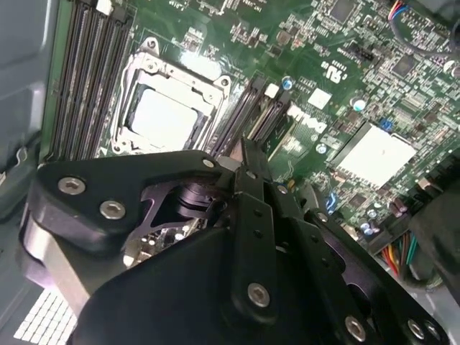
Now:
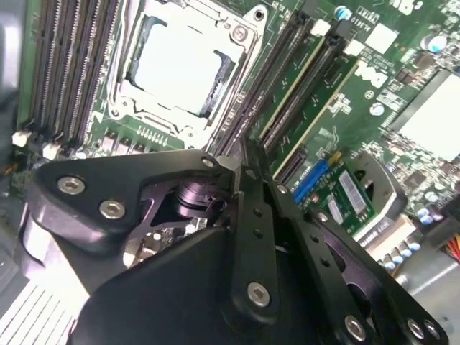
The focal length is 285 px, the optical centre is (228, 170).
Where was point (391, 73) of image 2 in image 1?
[329, 123]
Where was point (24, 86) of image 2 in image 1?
[46, 129]
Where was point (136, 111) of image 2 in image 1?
[133, 148]
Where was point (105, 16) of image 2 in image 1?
[108, 81]
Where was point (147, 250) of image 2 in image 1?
[144, 253]
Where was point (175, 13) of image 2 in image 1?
[160, 81]
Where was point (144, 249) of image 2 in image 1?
[141, 253]
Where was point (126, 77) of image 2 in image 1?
[125, 124]
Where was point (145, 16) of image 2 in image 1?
[138, 83]
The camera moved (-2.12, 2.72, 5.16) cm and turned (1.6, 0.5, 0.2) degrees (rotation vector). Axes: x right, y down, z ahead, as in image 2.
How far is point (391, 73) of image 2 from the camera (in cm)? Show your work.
In image 1: (329, 123)
Lens distortion: small
Without the rotation = (329, 123) rotated by (-1.6, -0.5, -0.2) degrees = (326, 131)
Parallax in x = 326 - 391 = -65 px
Pixels from centre = 326 - 228 = 98 px
Depth = (focal length * move right - pixels from centre * move ahead) / parallax = (285 * (-2.12) - 98 * 5.16) / (-65) = (-604.2 - 505.68) / (-65) = -1109.88 / (-65) = 17.1 cm
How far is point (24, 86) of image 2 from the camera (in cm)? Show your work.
In image 1: (46, 129)
Lens distortion: small
Without the rotation = (46, 129) rotated by (-1.6, -0.5, -0.2) degrees = (43, 138)
Parallax in y = 138 - 86 = 52 px
Pixels from centre = 138 - 170 = -32 px
Depth = (focal length * move down - pixels from centre * move ahead) / parallax = (285 * 2.72 - (-32) * 5.16) / 52 = (775.2 - (-165.12)) / 52 = 940.32 / 52 = 18.1 cm
